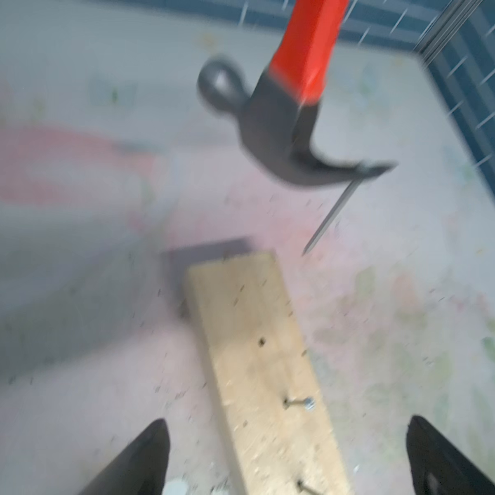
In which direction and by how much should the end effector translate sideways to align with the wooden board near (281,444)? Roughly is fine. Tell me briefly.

4 mm to the left, approximately.

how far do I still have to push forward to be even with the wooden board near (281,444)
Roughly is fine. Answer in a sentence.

I'd say 64 mm.

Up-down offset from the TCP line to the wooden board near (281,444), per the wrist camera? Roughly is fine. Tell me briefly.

Roughly 114 mm down.

